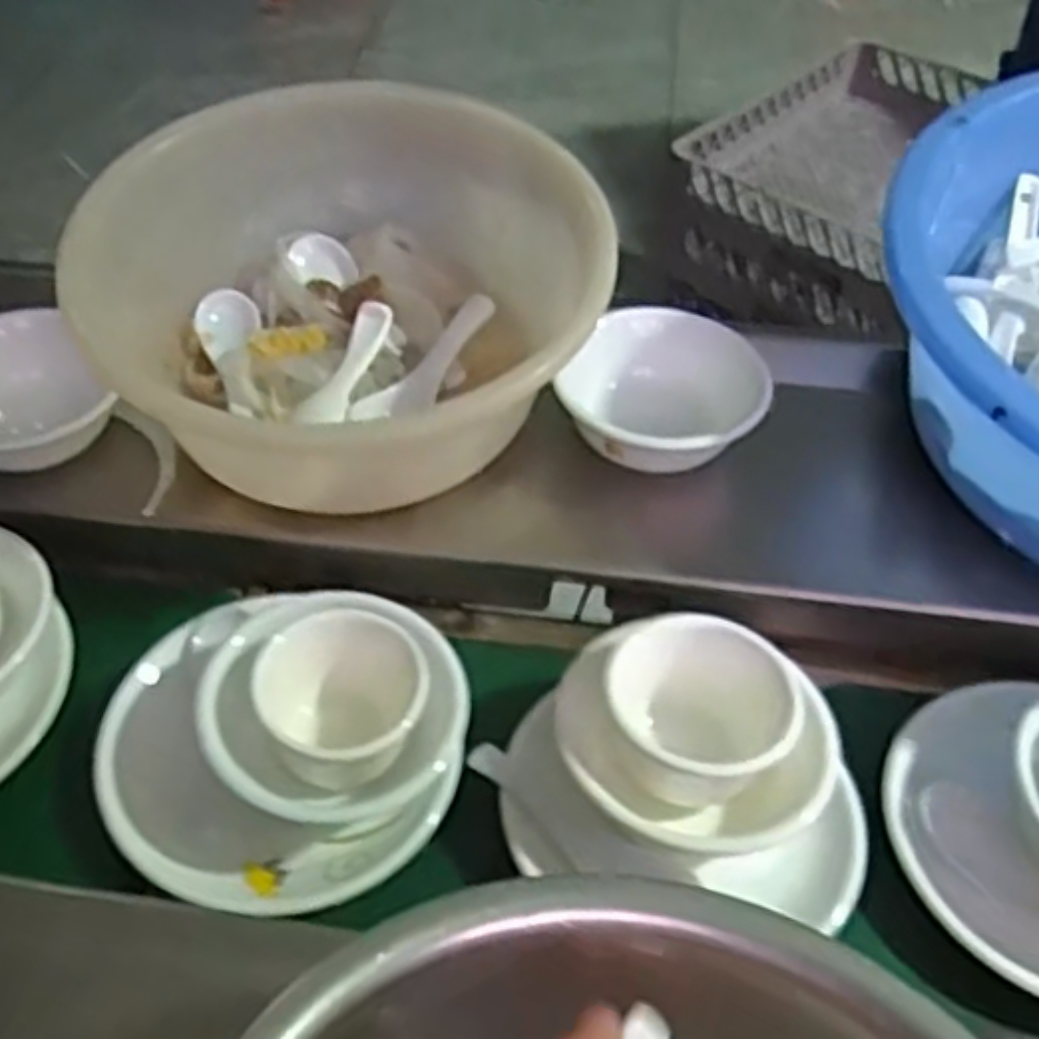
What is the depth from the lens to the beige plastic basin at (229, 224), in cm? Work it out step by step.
Opposite edges: (55, 291), (614, 291)
Real size parallel to the image plane ≈ 30.0 cm
Apparent size = 614 - 55 = 559 px
Focal length ≈ 1140 px
Distance = focal length · real size / apparent size = 1140 · 30.0 / 559 = 61.2 cm
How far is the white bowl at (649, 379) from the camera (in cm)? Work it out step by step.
Opposite edges: (552, 386), (773, 386)
Real size parallel to the image plane ≈ 11.8 cm
Apparent size = 773 - 552 = 221 px
Distance = focal length · real size / apparent size = 1140 · 11.8 / 221 = 60.9 cm
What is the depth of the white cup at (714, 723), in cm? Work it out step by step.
Opposite edges: (606, 707), (804, 707)
Real size parallel to the image plane ≈ 8.6 cm
Apparent size = 804 - 606 = 198 px
Distance = focal length · real size / apparent size = 1140 · 8.6 / 198 = 49.5 cm
